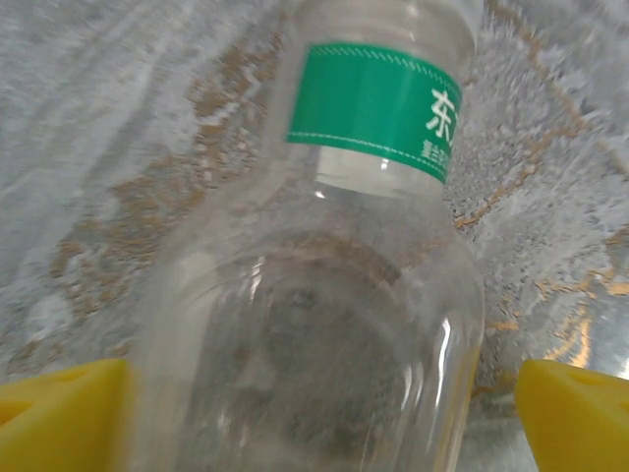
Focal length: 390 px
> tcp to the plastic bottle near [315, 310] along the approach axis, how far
2.4 centimeters.
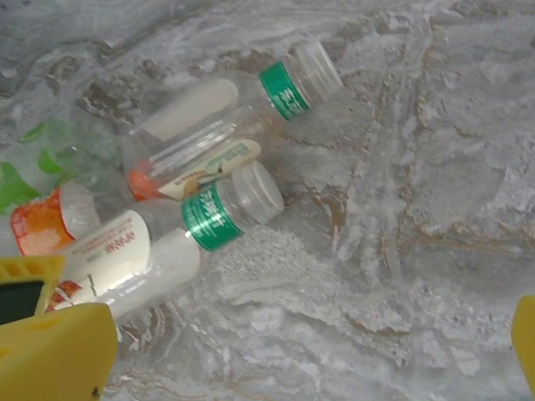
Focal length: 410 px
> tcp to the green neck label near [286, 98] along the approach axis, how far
19.6 centimeters.
